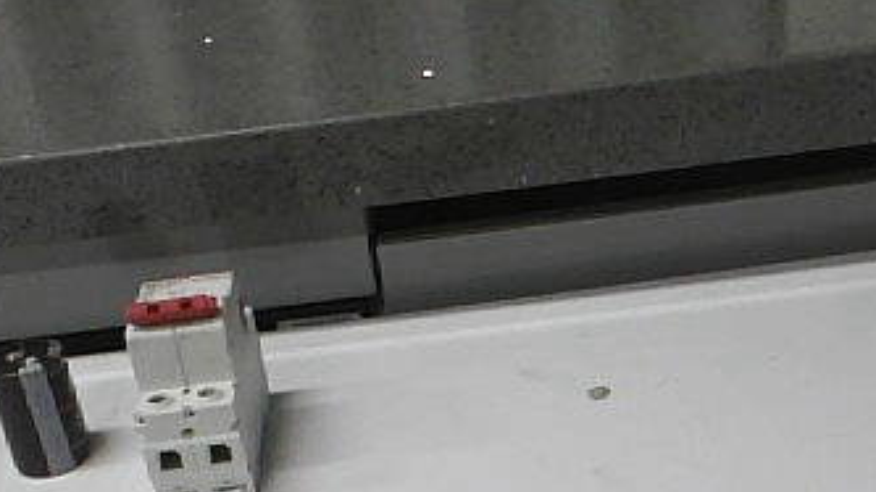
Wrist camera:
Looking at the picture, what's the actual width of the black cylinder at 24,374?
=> About 2.8 cm, judging by the image.
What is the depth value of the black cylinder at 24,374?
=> The camera is 47.4 cm from the black cylinder at 24,374.
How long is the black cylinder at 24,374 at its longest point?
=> It's 5.1 cm long.
